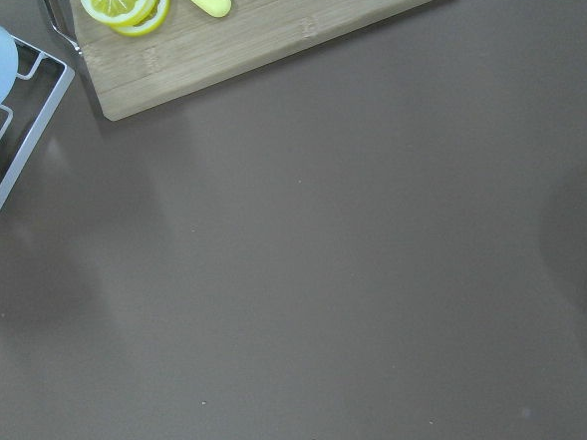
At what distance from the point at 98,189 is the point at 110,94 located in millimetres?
80

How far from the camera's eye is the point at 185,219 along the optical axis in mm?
397

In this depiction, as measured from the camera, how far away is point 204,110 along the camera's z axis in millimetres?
403

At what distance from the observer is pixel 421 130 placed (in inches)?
15.55

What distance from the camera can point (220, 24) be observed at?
1.283 ft

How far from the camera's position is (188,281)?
393 millimetres

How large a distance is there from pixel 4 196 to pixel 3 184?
0.035ft

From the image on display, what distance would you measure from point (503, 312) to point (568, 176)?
0.421ft

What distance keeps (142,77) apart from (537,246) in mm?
360

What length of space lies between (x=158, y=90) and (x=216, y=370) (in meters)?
0.238

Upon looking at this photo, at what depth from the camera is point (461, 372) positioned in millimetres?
379

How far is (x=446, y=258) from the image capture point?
0.387m

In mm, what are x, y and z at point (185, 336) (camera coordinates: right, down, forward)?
(-90, 98, 389)

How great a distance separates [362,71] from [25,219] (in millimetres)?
316

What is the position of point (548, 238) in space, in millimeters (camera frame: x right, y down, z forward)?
(214, 16, 385)

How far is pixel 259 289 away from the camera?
39.0 cm

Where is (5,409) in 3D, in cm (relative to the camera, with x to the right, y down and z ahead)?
(-24.2, 15.9, 39.0)

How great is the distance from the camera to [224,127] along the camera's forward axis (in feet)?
1.316
